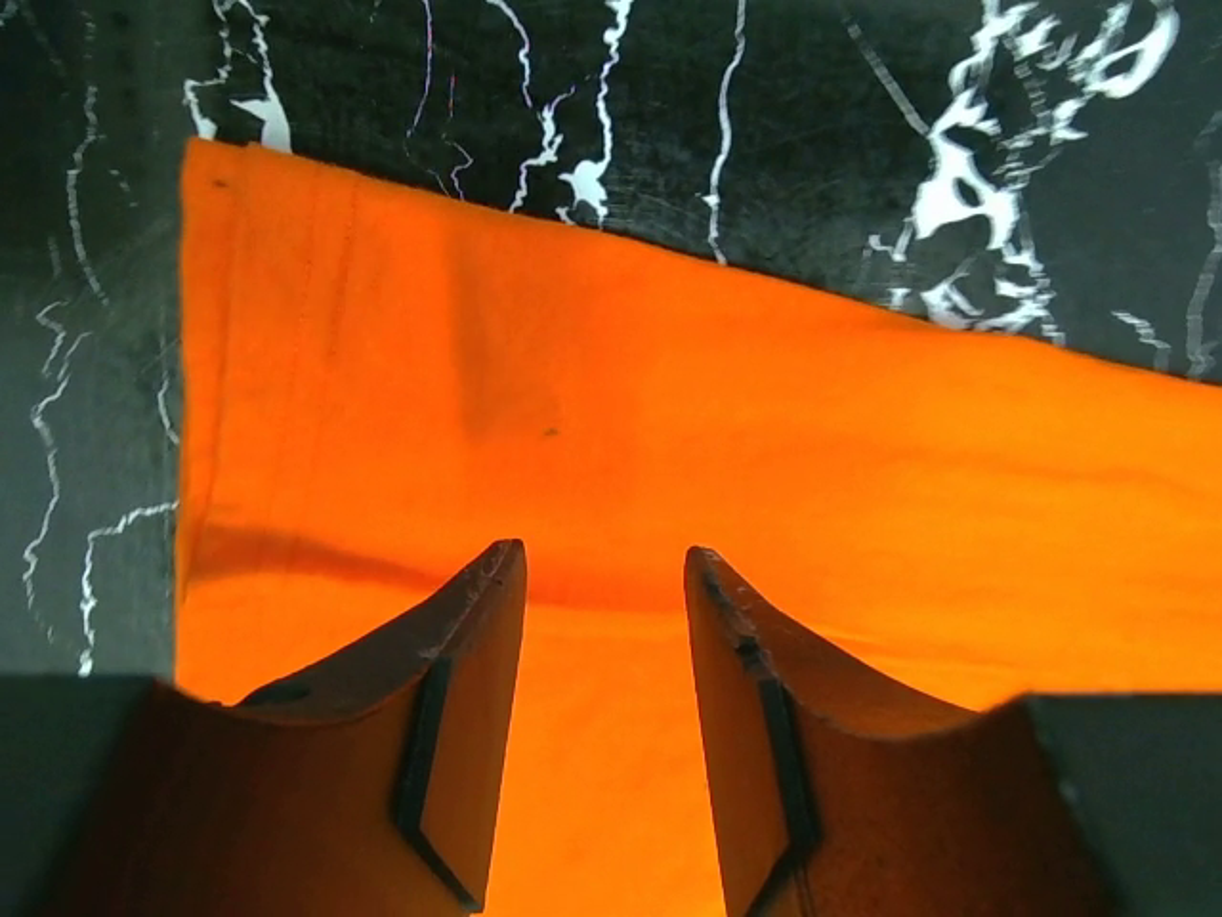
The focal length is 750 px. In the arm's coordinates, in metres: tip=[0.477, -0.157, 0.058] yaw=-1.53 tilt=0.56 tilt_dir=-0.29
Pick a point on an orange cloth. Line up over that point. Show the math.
Orange cloth: at (430, 377)
Going straight down, the gripper lands at: (573, 490)
Error right in the picture ≈ -0.033 m
Error up in the picture ≈ 0.030 m
Picture right, in the arm's axes = (cos(yaw), sin(yaw)) = (cos(-1.53), sin(-1.53)) = (0.041, -0.999)
Picture up, in the arm's axes = (-sin(yaw), cos(yaw)) = (0.999, 0.041)
Move = error right * picture right + error up * picture up = -0.033 * (0.041, -0.999) + 0.030 * (0.999, 0.041) = (0.029, 0.034) m
Goal = tip + move = (0.477, -0.157) + (0.029, 0.034) = (0.506, -0.123) m
Distance to move = sqrt(0.029^2 + 0.034^2) = 0.045 m
Lined up before the move (within 0.02 m)? 0.045 >= 0.02, so no
